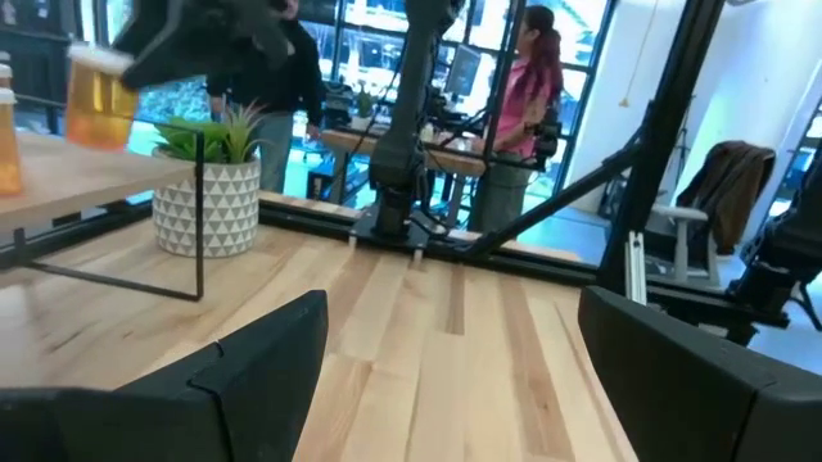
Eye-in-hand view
Input: Guess how far the orange bottle located at (99,95) is from the lens. Use centimeters. Leave out the unit.
Output: 28.5
Input: Is the wooden table located at (424,347) farther from the camera than the shelf located at (77,180), or is it the other way around?
Output: wooden table
Input: What length does the orange bottle located at (99,95) have (centimeters)? Leave out the unit.
Output: 6.6
